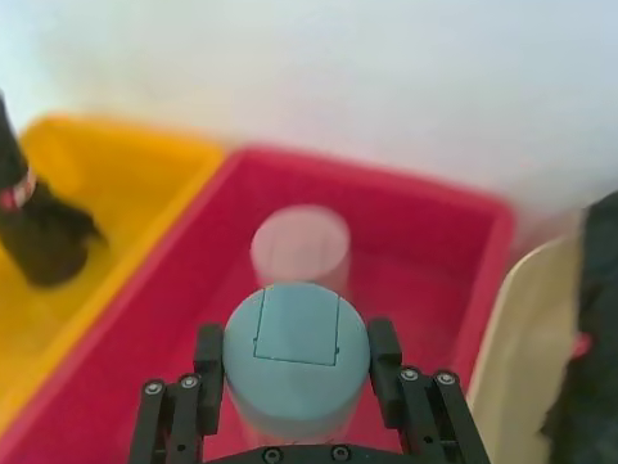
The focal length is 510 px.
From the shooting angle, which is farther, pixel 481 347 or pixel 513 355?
pixel 513 355

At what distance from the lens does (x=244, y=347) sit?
0.502ft

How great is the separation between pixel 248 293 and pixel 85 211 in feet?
0.421

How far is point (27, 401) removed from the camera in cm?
22.4

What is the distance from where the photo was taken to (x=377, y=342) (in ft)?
0.508

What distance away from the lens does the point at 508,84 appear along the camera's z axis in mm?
241

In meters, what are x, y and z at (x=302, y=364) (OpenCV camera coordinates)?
(-0.002, 0.039, 0.151)

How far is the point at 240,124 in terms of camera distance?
34.1 cm

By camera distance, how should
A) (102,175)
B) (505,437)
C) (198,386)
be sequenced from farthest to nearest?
1. (102,175)
2. (505,437)
3. (198,386)

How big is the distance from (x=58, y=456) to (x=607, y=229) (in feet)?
0.894

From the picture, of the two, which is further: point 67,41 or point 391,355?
point 67,41

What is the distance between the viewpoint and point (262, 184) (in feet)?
1.117

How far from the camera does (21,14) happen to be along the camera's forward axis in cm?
35.9

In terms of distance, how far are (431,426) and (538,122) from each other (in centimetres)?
17.6

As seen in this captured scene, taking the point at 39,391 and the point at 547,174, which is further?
the point at 547,174

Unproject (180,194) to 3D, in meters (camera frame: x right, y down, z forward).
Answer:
(-0.080, -0.023, 0.311)

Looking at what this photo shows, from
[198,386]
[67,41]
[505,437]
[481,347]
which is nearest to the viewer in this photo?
[198,386]

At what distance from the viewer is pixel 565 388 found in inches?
8.69

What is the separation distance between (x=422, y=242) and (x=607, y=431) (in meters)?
0.144

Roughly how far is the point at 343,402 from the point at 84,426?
16.8 cm

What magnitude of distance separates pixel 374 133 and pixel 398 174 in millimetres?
29

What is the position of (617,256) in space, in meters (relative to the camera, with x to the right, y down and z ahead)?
(0.127, 0.010, 0.216)

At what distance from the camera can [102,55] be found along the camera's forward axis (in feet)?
1.160
